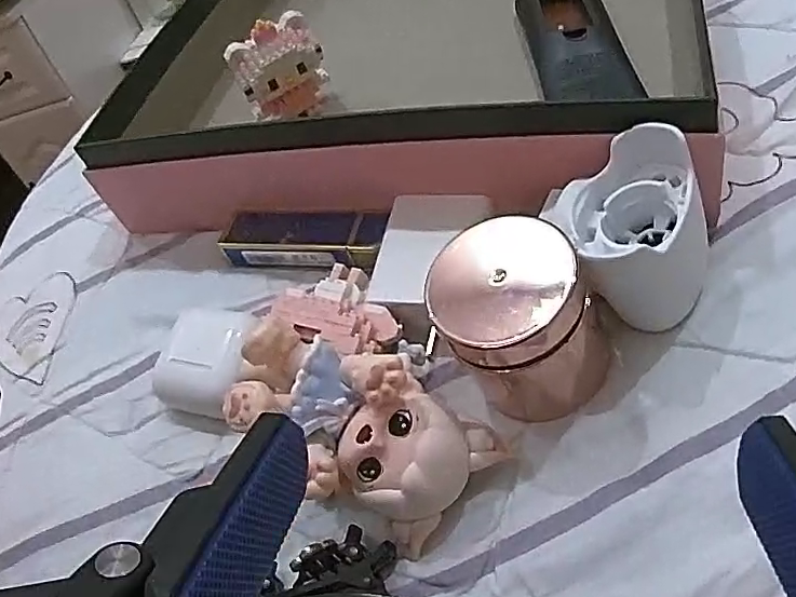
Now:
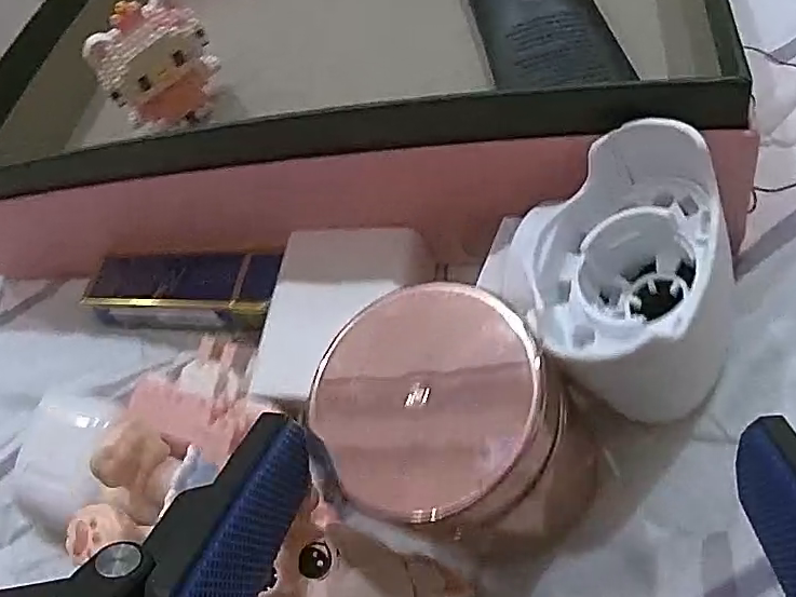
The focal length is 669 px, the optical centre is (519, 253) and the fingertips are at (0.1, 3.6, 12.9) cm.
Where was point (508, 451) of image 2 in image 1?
[554, 309]
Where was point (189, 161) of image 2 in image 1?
[309, 140]
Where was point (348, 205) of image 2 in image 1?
[436, 178]
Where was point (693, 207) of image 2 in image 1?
[678, 182]
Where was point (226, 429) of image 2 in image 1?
[349, 319]
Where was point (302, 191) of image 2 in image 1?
[401, 167]
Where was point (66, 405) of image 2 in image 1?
[207, 316]
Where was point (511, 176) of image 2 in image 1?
[555, 160]
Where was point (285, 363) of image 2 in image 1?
[393, 283]
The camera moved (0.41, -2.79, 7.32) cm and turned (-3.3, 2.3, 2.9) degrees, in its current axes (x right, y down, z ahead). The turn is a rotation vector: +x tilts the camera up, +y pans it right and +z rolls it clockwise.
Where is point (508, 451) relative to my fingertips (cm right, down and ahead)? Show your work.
Same point in image 1: (554, 309)
Lens distortion: small
With the camera's turn undone = (554, 309) rotated by (3.3, -2.3, -2.9) degrees = (529, 269)
Parallax in y = 269 - 451 = -182 px
Pixels from centre = 269 - 253 = 16 px
Depth = (focal length * move down - pixels from centre * move ahead) / parallax = (669 * (-2.79) - 16 * 7.32) / (-182) = (-1866.51 - 117.12) / (-182) = -1983.63 / (-182) = 10.9 cm
Right of the camera = (x - centre x) * depth / focal length = (508 - 519) * 10.9 / 669 = -0.2 cm
Down from the camera = (y - centre y) * depth / focal length = (451 - 253) * 10.9 / 669 = 3.2 cm
From the fingertips = (right, down, depth) - fingertips = (-0.2, 3.2, 10.9) - (0.1, 3.6, 12.9) = (-0.3, -0.4, -2.0) cm
Would closing now pinch that exact spot? yes
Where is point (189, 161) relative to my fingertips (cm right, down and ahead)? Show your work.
Same point in image 1: (309, 140)
Lens distortion: too large to triangulate
Depth ~ 15.7 cm
Right of the camera ~ -8.5 cm
Down from the camera ~ -2.4 cm
From the fingertips = (right, down, depth) - fingertips = (-8.5, -2.4, 15.7) - (0.1, 3.6, 12.9) = (-8.6, -6.0, 2.8) cm
Would closing now pinch that exact spot? no
